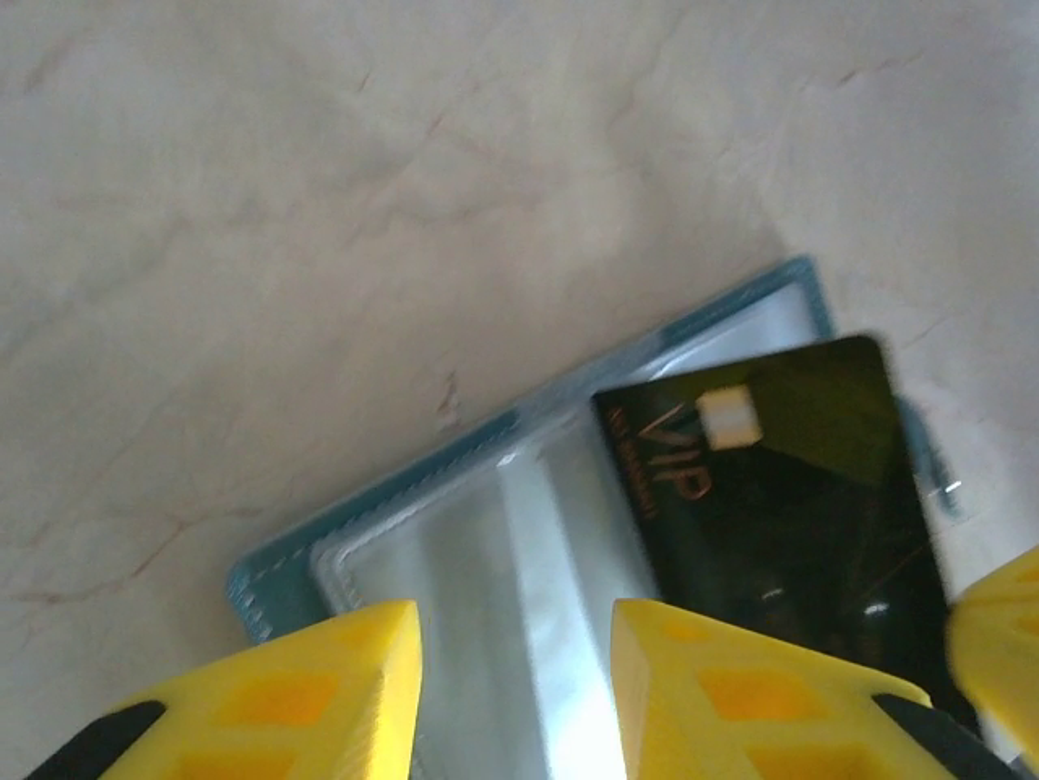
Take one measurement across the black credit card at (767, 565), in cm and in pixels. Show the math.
Physical size ≈ 5.0 cm
Opposite edges: (661, 592), (926, 527)
Size in the image = √((926 - 661)² + (592 - 527)²) = 273 px
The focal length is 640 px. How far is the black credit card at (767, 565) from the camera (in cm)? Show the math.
Depth = focal length × physical size / size in the image = 640 × 5.0 / 273 = 11.7 cm
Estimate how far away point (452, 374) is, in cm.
12.1
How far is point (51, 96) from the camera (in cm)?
9.1
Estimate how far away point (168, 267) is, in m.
0.10
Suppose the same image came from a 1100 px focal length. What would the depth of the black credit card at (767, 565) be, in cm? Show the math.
Depth = focal length × physical size / size in the image = 1100 × 5.0 / 273 = 20.1 cm
